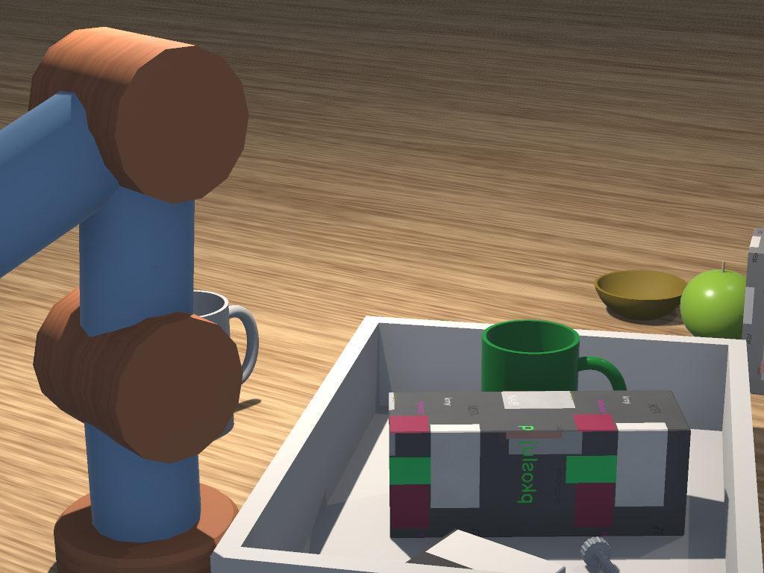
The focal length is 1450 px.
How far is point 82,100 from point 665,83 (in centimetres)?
181.6

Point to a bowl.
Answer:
(642, 289)

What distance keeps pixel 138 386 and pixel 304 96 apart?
161.8 centimetres

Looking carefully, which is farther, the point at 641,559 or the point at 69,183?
the point at 641,559

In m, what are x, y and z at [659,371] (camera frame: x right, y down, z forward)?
(0.215, 0.066, 1.128)

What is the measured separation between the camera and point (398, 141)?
2.103 metres

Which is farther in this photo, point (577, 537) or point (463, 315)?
point (463, 315)

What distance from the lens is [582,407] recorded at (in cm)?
98.3

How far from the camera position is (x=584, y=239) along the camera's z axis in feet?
5.352

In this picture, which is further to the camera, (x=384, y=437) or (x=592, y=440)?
(x=384, y=437)

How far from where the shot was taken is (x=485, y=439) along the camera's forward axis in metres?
0.951

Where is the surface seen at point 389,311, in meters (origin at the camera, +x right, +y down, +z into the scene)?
(0.008, 0.024, 1.411)

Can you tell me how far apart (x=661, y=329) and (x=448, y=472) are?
46.1 centimetres

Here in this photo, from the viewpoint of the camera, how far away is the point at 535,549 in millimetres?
958

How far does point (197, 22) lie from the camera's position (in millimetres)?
3226

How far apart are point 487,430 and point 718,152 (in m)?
1.177

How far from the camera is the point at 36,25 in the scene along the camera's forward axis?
3.206 meters

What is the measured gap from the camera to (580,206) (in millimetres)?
1764
